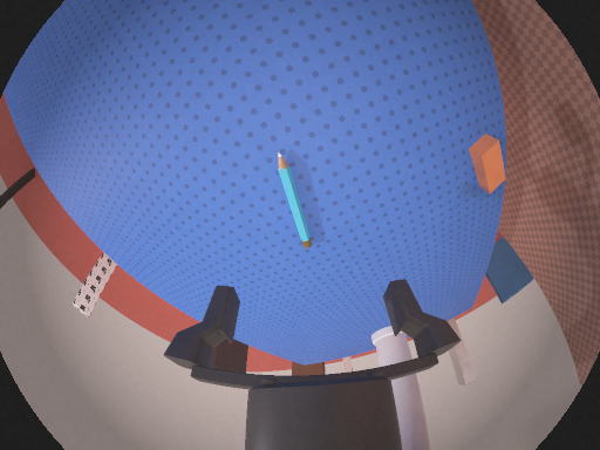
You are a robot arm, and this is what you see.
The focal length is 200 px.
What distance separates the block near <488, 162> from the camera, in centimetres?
Roughly 13.0 centimetres
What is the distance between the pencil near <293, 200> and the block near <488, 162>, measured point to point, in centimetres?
Roughly 19.8 centimetres
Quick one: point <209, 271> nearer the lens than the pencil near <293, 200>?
No
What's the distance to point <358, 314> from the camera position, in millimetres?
Roughly 331 millimetres
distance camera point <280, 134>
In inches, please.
Roughly 5.7 inches
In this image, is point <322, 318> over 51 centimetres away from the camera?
No
